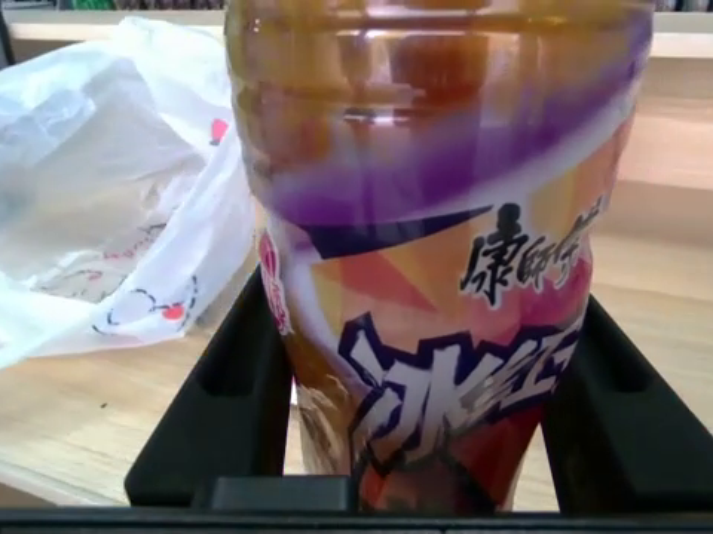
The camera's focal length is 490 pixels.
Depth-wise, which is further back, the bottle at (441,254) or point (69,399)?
point (69,399)

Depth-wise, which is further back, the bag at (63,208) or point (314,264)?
the bag at (63,208)

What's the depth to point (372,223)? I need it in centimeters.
approximately 6.4 centimeters

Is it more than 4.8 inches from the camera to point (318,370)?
no

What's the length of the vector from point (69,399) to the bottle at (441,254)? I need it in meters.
approximately 0.358 meters

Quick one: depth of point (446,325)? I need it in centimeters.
approximately 7.0 centimeters

